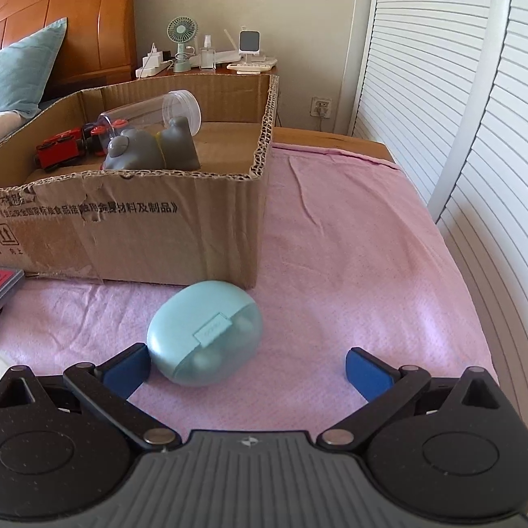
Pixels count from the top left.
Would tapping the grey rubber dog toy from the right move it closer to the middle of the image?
no
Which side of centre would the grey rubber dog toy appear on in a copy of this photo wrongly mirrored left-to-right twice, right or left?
left
